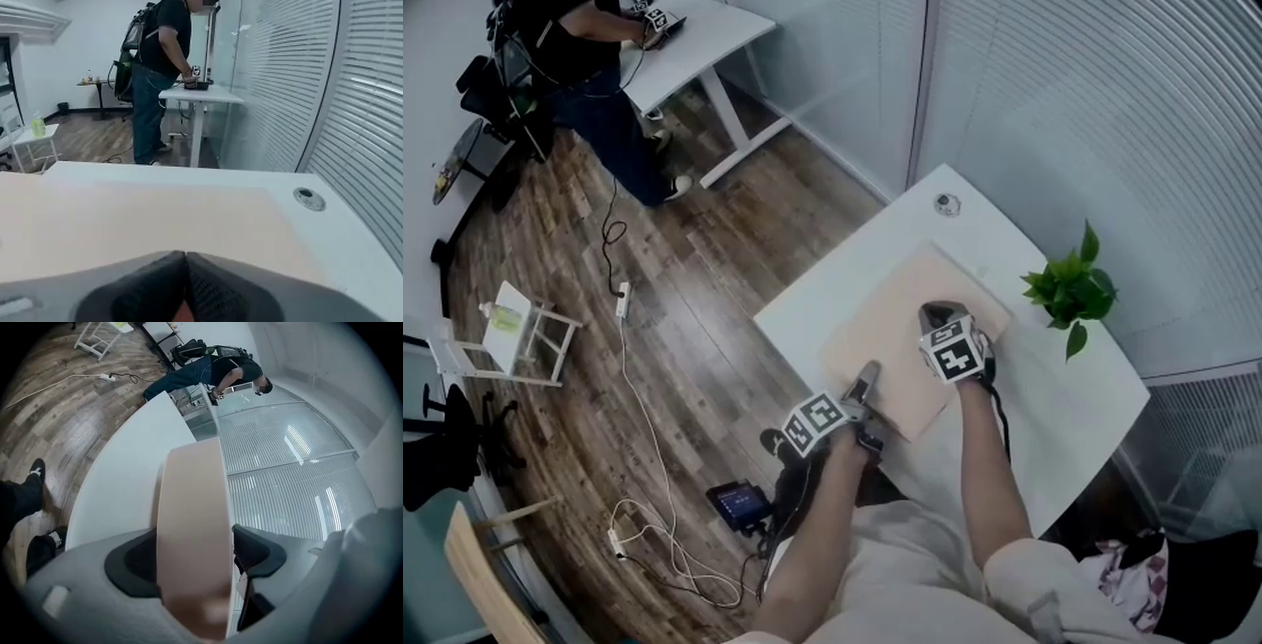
| camera-nearest of point (294, 105) and point (235, 152) | Point (294, 105). |
| estimated depth of point (336, 160) | 0.48 m. |
| camera-to-point (49, 128) distance | 1.33 m. |
| proximity winner point (241, 61) vs point (314, 186) | Point (314, 186). |
| point (140, 97) z-depth | 1.37 m. |
| point (49, 128) distance from point (235, 152) | 1.85 m. |
